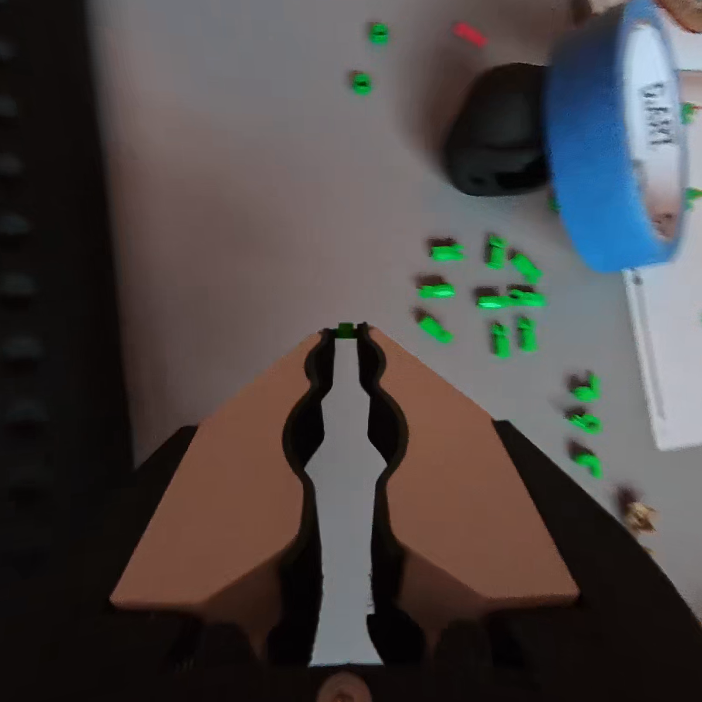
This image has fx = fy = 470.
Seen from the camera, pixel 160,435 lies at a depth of one hundred eighty millimetres.
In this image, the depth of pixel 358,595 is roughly one hundred eighty-four millimetres.
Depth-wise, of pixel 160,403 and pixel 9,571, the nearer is pixel 9,571.
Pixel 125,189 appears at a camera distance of one hundred ninety-three millimetres.
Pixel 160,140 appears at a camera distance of one hundred ninety-nine millimetres.
